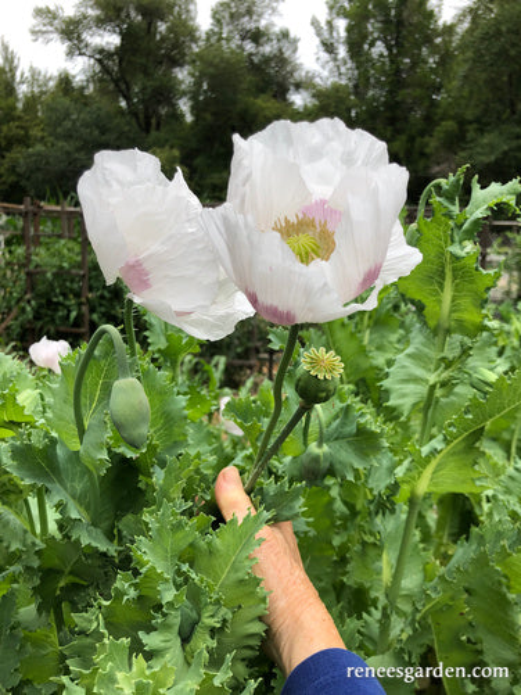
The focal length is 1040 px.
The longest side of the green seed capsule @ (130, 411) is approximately 4 centimeters.
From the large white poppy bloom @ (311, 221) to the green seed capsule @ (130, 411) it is 13 centimeters.
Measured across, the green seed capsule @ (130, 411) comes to 2 centimeters.
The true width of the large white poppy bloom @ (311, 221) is 9 centimeters.
